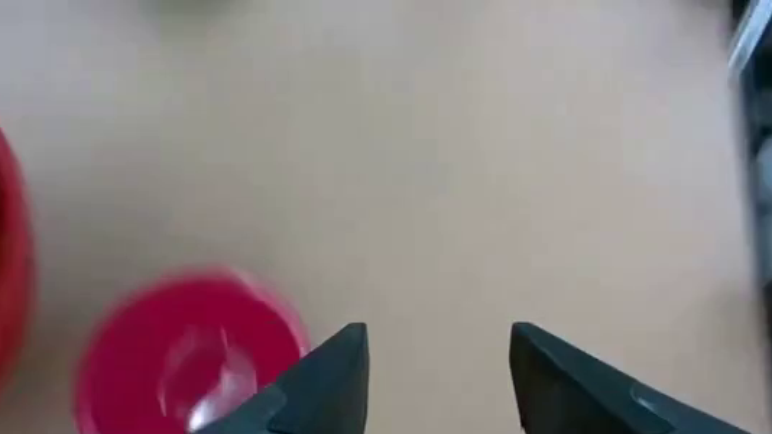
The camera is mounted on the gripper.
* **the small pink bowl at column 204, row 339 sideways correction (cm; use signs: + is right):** -12.8
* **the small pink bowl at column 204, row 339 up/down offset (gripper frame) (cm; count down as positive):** 8.5
